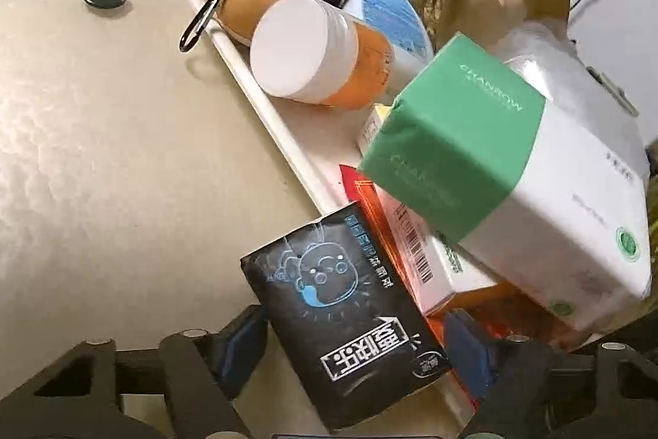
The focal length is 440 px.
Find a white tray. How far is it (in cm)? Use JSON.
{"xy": [316, 139], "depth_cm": 22.1}
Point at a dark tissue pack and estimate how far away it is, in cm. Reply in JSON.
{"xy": [358, 343], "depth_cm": 13.7}
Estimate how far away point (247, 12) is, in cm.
21.1
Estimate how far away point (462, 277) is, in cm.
18.2
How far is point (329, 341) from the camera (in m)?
0.135
